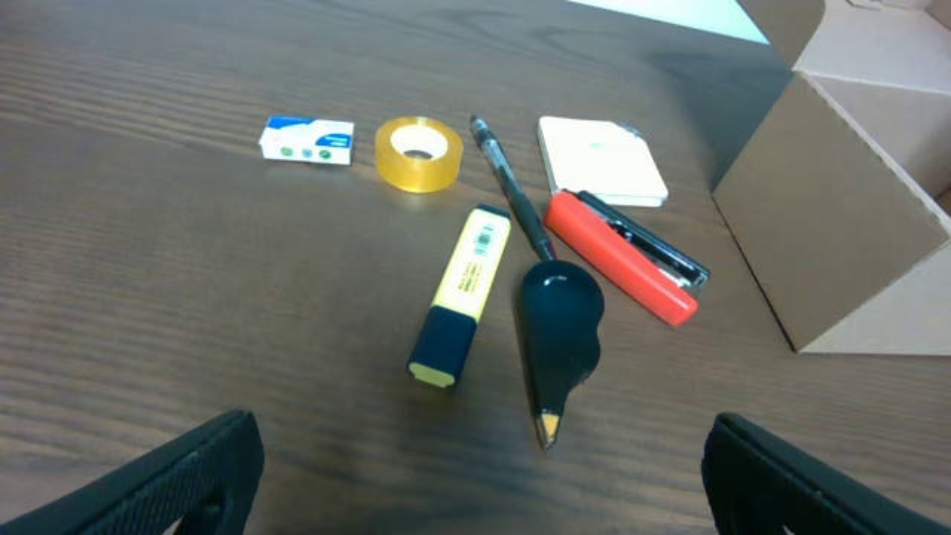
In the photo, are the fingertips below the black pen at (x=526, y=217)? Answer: Yes
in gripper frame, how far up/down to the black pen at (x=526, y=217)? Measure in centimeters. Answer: Down 3.0 centimeters
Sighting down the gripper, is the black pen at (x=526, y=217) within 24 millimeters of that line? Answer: No
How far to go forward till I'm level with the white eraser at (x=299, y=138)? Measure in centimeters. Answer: 22.7 centimeters
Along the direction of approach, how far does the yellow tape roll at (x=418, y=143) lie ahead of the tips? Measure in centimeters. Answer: 24.4 centimeters
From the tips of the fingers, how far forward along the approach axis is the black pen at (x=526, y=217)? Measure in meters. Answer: 0.208 meters
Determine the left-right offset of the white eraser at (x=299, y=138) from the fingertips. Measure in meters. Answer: Left 0.109 meters
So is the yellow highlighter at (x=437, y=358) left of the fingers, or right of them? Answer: Left
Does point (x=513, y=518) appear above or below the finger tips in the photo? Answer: Below
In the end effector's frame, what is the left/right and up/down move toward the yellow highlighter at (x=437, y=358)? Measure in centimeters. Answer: Left 1.8 centimeters, down 5.9 centimeters
